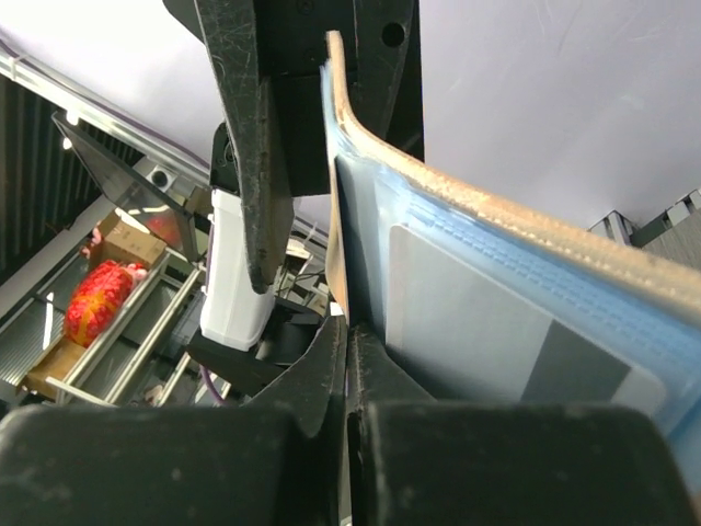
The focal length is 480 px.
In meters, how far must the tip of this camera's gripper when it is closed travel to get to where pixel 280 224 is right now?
0.04

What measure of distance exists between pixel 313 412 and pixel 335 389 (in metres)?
0.01

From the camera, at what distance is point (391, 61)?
155 millimetres

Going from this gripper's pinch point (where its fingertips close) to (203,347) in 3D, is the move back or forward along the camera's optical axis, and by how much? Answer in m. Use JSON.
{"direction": "forward", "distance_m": 0.284}

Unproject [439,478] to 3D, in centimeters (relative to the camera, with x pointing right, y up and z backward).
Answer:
(0.6, -1.4, -3.1)

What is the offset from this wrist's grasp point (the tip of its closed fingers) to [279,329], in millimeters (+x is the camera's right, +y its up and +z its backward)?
(-70, -47, -331)

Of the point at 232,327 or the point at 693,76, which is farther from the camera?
the point at 693,76

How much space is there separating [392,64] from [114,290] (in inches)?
163.43

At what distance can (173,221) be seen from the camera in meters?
0.66

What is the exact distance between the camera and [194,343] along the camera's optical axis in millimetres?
436

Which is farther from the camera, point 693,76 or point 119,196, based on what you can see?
point 119,196

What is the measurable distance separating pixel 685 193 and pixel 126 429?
2.393 feet

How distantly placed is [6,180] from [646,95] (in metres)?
3.79

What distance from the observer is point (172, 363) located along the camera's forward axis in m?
4.04

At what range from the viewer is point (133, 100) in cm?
68.4

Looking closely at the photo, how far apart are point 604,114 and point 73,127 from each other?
0.66 meters

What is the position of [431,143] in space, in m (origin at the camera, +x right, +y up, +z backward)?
(0.109, 0.161, -0.639)

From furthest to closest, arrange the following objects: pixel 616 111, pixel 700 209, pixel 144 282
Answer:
pixel 144 282 > pixel 616 111 > pixel 700 209

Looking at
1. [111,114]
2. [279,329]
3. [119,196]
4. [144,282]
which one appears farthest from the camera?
[144,282]

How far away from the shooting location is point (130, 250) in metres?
4.06

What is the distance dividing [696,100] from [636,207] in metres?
0.15

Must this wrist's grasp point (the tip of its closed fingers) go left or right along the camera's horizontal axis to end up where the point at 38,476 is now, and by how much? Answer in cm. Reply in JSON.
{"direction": "left", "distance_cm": 1.9}

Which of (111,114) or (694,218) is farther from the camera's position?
(111,114)

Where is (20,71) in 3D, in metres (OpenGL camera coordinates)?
(-0.467, 0.270, -0.671)

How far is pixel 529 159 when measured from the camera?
2.046 ft

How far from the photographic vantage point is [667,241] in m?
0.53

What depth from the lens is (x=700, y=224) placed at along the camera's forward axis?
502 mm
